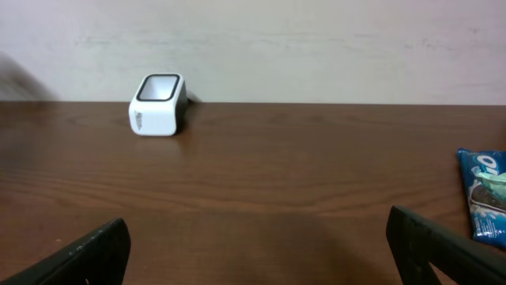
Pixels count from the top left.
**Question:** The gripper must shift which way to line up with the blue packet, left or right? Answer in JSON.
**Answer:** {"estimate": "right"}

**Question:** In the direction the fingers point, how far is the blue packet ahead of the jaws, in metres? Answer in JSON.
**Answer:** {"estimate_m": 0.238}

